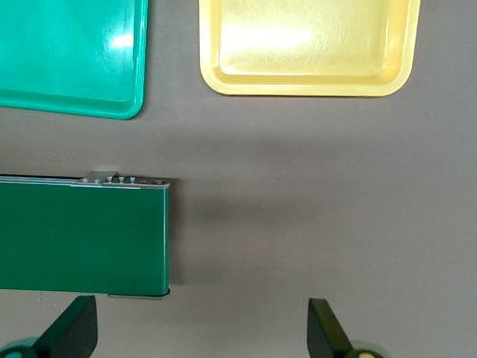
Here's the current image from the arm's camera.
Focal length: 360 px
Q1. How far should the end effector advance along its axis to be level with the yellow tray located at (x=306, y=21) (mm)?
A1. about 321 millimeters

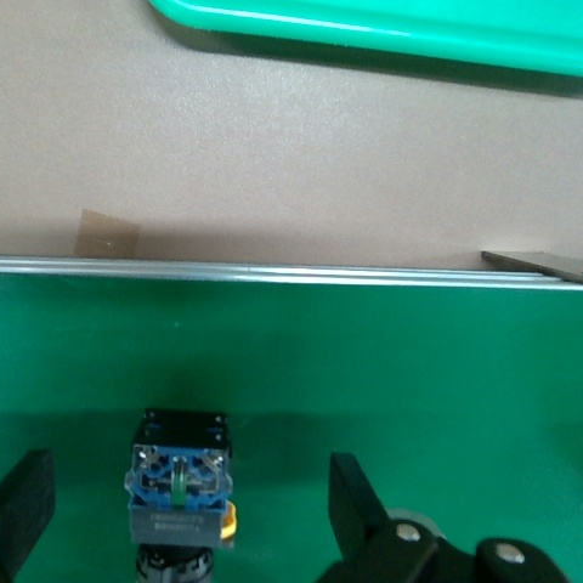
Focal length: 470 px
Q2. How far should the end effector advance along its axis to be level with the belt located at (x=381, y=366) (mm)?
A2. about 14 millimeters

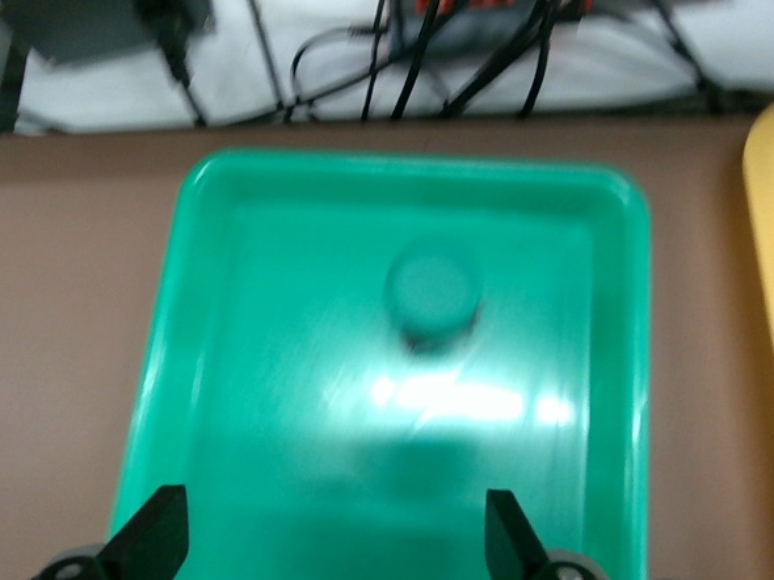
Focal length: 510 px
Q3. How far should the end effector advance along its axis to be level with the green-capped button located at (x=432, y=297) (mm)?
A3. about 52 millimeters

